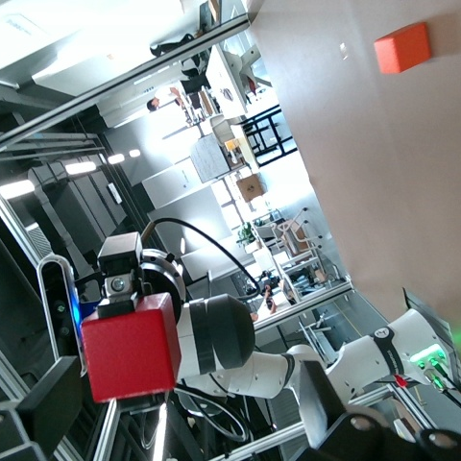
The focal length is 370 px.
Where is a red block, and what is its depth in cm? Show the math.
Location: (402, 48)
Edge pixels: (397, 30), (410, 67)
Size in pixels = √((410 − 397)² + (67 − 30)²) = 39 px
Physical size ≈ 5.3 cm
Depth = focal length × physical size ÷ size in pixels = 370 × 5.3 ÷ 39 = 50.3 cm
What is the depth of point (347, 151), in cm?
100.1
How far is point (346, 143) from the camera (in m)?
0.983
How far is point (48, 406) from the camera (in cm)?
12.1
